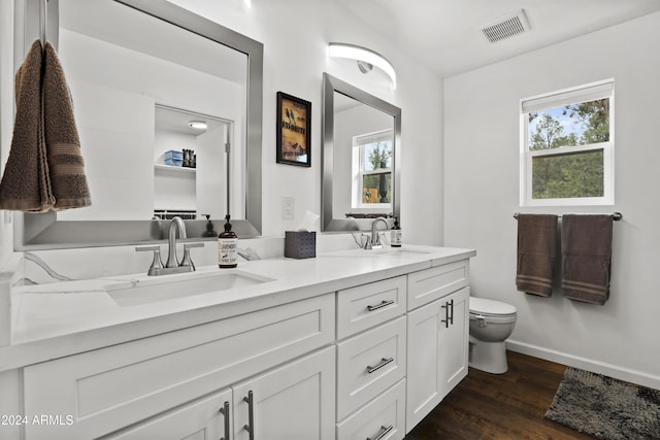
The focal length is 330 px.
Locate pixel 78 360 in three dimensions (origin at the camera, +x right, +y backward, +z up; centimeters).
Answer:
(-44, -57, -25)

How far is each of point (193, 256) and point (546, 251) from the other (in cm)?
235

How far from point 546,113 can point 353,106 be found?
162cm

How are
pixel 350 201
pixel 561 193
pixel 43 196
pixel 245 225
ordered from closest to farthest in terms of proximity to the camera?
pixel 43 196, pixel 245 225, pixel 350 201, pixel 561 193

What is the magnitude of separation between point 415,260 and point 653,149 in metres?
1.82

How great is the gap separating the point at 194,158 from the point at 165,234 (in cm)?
31

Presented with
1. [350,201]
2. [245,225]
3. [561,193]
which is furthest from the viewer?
[561,193]

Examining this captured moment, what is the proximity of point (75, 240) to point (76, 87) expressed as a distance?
0.49 meters

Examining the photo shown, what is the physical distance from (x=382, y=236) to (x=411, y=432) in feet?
3.73

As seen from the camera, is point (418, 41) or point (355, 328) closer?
point (355, 328)

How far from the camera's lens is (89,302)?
76cm

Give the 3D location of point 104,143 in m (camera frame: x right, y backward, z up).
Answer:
(-0.75, -1.08, 0.25)

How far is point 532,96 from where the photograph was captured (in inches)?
98.5

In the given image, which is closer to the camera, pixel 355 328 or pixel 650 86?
pixel 355 328

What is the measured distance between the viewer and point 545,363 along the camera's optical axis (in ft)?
7.82

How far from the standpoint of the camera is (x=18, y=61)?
937mm

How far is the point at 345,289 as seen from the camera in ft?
3.55

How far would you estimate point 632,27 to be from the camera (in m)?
2.10

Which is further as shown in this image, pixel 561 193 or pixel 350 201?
pixel 561 193

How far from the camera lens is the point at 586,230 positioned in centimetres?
220

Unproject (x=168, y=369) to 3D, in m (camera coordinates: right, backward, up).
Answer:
(-0.33, -0.68, -0.31)

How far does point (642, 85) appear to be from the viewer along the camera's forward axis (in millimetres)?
2070

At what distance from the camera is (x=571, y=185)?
241 centimetres
